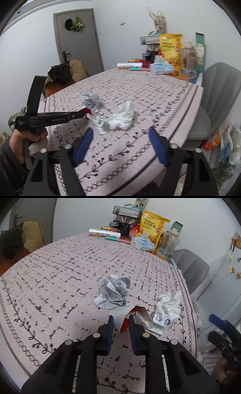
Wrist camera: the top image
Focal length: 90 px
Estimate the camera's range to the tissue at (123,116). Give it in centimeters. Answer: 21.0 centimeters.
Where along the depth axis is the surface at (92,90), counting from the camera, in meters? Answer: 0.437 meters.
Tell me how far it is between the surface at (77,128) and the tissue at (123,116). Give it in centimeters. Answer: 13.7 centimeters.
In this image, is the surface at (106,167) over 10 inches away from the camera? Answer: No.
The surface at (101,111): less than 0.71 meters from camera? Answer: Yes.
